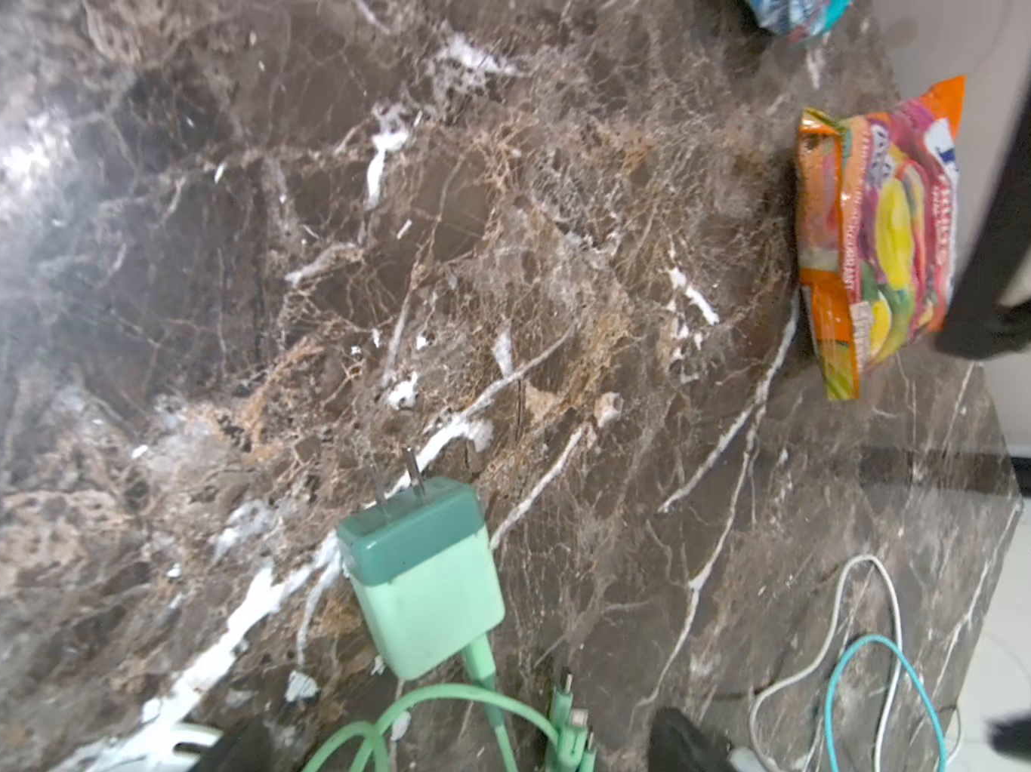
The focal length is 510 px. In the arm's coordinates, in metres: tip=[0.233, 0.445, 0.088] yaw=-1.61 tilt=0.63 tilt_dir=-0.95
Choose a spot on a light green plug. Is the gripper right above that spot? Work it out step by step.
Light green plug: pixel (417, 542)
Where the gripper would land: (331, 596)
Offset right in the picture ≈ 0.018 m
Offset up in the picture ≈ 0.020 m
Picture right, in the arm's axes = (cos(yaw), sin(yaw)) = (cos(-1.61), sin(-1.61)) = (-0.039, -0.999)
Picture up, in the arm's axes = (-sin(yaw), cos(yaw)) = (0.999, -0.039)
Move = offset right * picture right + offset up * picture up = 0.018 * (-0.039, -0.999) + 0.020 * (0.999, -0.039) = (0.019, -0.019) m
Target = tip + move = (0.233, 0.445) + (0.019, -0.019) = (0.252, 0.426) m
Distance to move = sqrt(0.019^2 + (-0.019)^2) = 0.027 m
Lined up (within 0.02 m)? 0.027 >= 0.02, so no
